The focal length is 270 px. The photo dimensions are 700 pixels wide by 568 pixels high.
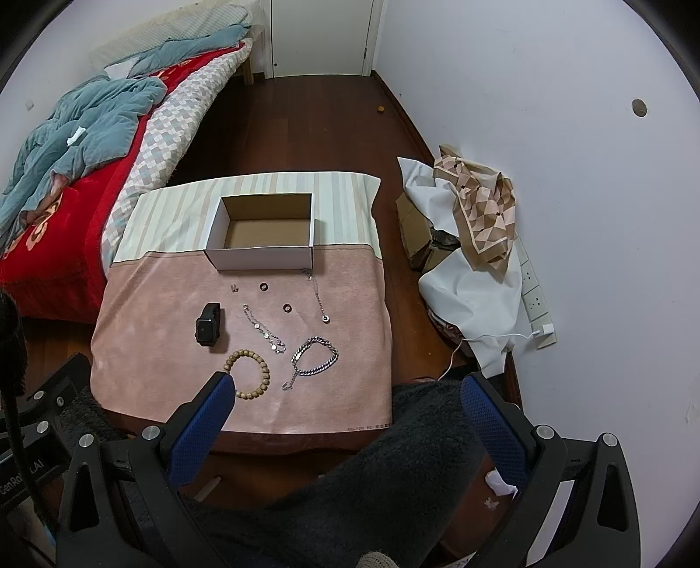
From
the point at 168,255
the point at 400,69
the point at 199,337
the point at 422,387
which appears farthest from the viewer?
the point at 400,69

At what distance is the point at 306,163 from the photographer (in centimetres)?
122.3

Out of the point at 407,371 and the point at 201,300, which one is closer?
the point at 201,300

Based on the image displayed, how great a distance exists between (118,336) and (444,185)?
106.4 cm

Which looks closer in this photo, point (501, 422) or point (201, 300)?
point (501, 422)

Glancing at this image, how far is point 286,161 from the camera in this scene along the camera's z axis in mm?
1221

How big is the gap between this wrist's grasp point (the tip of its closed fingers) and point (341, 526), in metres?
0.263

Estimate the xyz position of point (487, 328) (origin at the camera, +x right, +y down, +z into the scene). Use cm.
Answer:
(41.4, 9.3, 72.3)

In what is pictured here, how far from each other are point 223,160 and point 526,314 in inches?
60.93

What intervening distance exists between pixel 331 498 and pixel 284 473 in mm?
541

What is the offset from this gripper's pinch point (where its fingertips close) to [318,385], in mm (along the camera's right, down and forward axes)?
(-46, 98, 266)

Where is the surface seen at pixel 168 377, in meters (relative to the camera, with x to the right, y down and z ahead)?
(-0.301, 0.135, 0.366)

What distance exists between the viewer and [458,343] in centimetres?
83.2

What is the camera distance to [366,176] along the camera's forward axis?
61.3cm

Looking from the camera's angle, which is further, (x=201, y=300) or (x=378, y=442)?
(x=201, y=300)

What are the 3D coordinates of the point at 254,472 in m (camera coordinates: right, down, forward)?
(-0.291, 0.549, 0.681)

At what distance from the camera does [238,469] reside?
0.675 m

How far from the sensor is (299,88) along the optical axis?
1629 millimetres

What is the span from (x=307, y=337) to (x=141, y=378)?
1.037 ft

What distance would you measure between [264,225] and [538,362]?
2.852 ft

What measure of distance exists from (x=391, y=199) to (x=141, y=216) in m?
1.002

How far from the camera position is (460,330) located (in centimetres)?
73.1

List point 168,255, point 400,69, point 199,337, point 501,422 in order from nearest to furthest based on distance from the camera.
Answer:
point 501,422 → point 199,337 → point 168,255 → point 400,69

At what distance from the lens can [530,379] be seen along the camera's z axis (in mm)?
718

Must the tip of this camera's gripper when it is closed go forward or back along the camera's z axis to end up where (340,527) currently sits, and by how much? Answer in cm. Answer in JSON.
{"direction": "forward", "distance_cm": 10.8}

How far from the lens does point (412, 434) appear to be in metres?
0.309

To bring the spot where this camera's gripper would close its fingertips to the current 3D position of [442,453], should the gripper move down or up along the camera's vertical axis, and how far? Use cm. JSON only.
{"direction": "down", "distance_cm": 15.5}
